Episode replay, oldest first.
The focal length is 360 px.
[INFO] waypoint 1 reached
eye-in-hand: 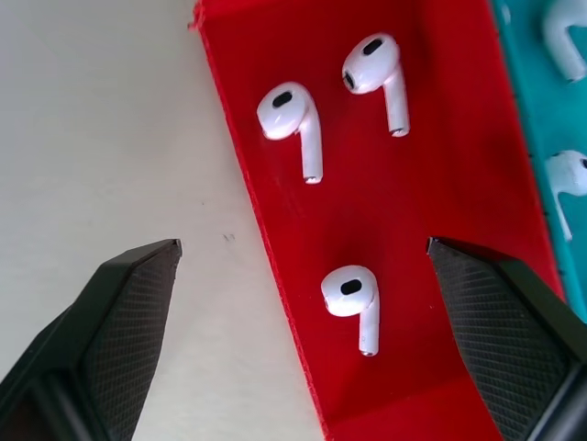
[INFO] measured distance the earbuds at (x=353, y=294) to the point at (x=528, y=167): 6.4 centimeters
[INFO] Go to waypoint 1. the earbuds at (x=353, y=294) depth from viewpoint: 11.9 centimeters
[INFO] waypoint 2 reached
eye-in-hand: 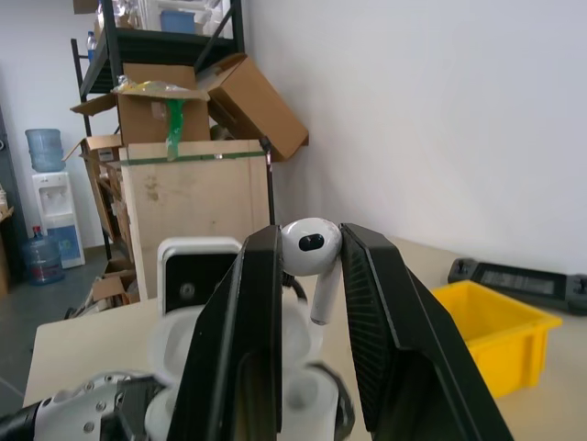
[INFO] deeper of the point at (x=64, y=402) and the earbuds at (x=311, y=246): The point at (x=64, y=402)
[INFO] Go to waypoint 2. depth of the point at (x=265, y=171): 117.9 centimeters
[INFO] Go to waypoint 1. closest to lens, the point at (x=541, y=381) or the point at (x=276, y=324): The point at (x=541, y=381)
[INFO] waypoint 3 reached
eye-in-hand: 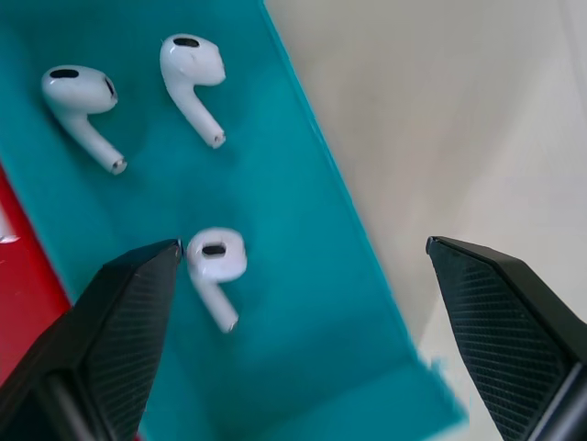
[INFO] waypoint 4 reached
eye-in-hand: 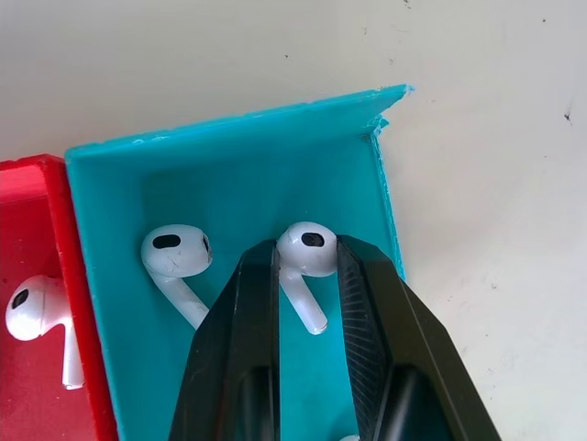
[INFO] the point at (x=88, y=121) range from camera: 11.0 centimeters
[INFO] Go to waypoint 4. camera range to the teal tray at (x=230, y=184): 10.7 centimeters
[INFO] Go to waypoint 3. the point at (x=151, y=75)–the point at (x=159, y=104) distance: 1.0 centimeters
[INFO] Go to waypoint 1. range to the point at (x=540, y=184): 10.1 centimeters
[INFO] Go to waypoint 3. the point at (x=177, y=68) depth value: 11.1 centimeters
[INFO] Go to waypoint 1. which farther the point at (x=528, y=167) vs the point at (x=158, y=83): The point at (x=158, y=83)
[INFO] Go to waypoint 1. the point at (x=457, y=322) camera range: 8.7 centimeters
